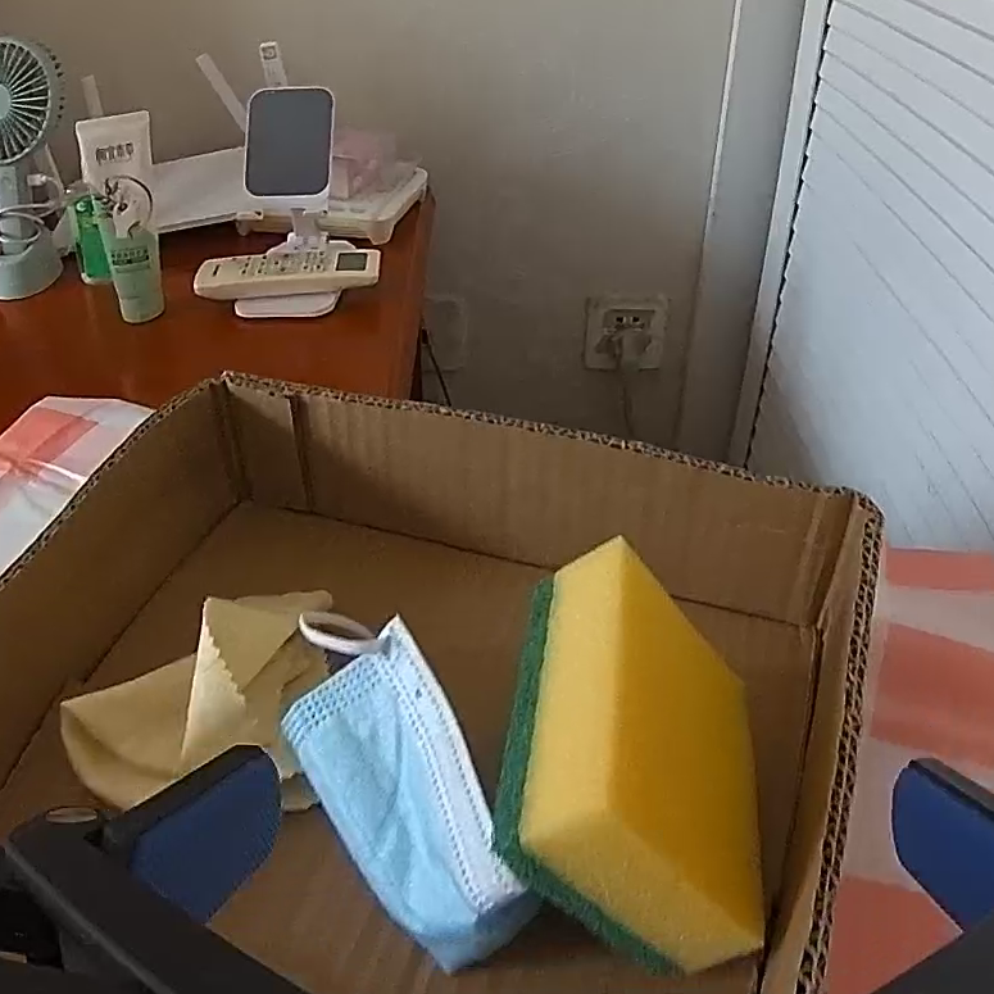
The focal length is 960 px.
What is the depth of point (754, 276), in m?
0.94
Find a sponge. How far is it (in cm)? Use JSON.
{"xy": [625, 809], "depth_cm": 19.3}
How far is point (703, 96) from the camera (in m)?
0.83
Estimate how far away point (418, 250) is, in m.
0.74
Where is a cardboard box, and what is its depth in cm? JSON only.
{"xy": [432, 520], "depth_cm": 36.1}
